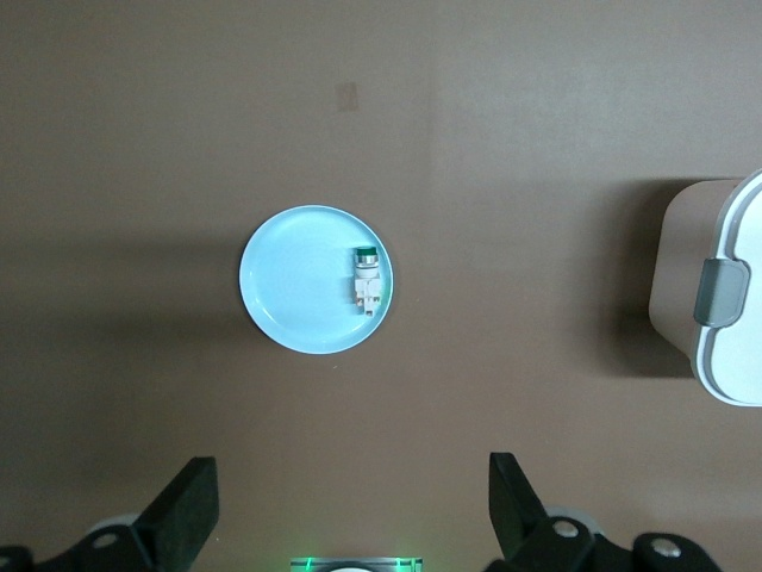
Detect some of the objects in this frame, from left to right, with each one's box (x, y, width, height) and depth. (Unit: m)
- light blue plate: [239, 205, 154, 149], 0.569 m
- white plastic connector: [355, 247, 26, 70], 0.543 m
- white storage container: [649, 170, 113, 236], 0.433 m

